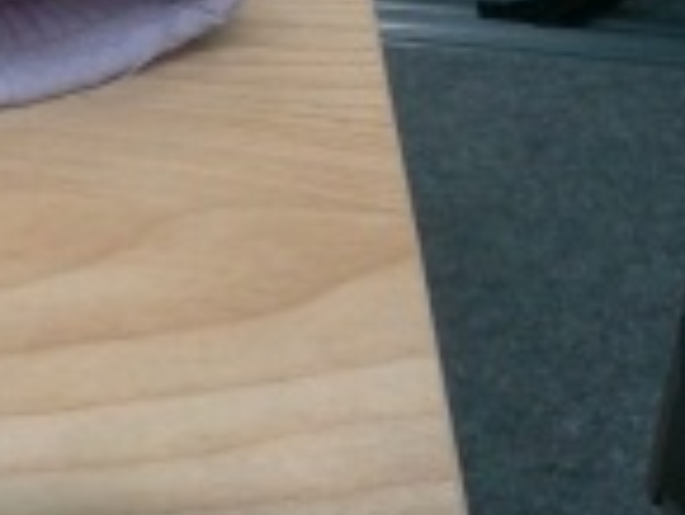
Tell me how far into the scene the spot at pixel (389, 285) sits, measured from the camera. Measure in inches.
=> 6.4 inches.
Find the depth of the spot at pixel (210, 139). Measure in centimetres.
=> 18.1 centimetres.
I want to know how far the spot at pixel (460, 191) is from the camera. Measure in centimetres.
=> 112.9 centimetres.
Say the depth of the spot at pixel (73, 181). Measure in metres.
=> 0.168 metres.
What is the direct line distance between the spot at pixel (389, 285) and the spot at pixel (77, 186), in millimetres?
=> 53 millimetres.
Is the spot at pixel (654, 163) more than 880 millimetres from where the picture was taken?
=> Yes.
